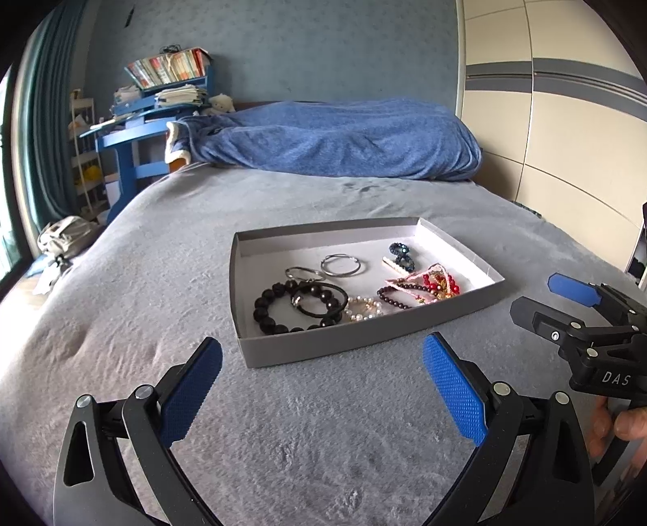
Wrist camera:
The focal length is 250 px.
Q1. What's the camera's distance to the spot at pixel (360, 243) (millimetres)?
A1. 369 millimetres.

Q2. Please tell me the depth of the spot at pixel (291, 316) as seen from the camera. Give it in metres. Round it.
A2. 0.23 metres.

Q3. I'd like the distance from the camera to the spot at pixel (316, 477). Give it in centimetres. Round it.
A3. 11 centimetres.

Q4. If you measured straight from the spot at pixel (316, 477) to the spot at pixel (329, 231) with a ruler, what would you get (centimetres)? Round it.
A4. 30 centimetres.

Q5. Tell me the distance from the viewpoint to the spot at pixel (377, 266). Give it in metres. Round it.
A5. 0.32 metres.

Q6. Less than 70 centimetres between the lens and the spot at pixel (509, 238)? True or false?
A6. True.

